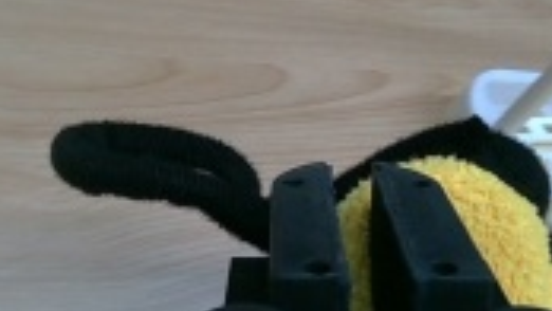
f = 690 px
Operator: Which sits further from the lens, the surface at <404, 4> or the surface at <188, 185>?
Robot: The surface at <404, 4>.
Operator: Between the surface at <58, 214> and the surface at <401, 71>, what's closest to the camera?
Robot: The surface at <58, 214>.
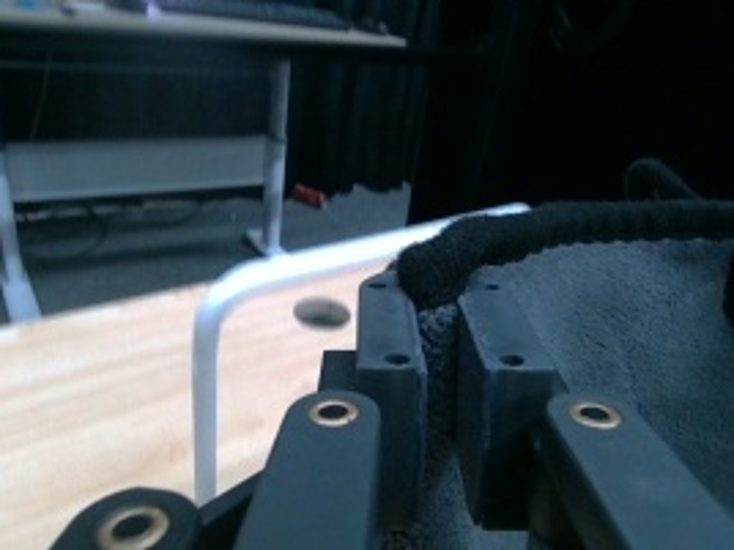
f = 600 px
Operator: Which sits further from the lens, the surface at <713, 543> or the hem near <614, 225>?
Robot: The hem near <614, 225>.
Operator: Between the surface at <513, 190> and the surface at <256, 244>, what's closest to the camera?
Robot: The surface at <513, 190>.
